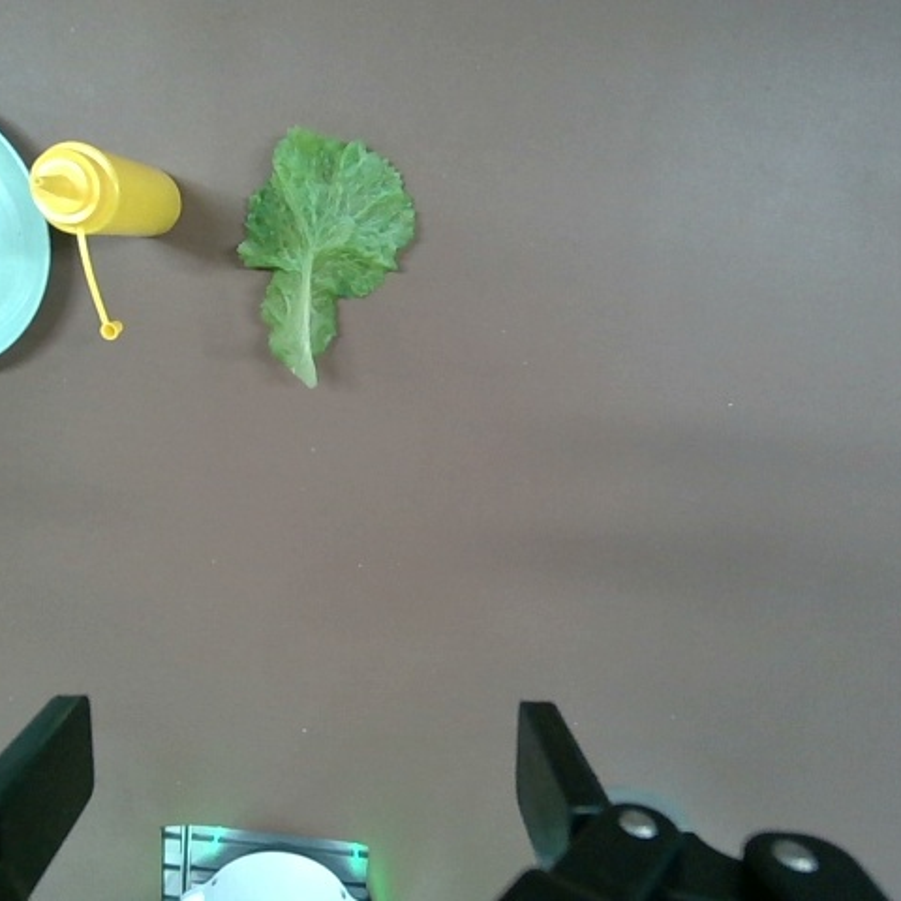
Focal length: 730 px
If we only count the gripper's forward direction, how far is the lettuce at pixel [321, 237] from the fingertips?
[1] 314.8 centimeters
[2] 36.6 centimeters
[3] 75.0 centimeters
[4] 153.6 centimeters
[2]
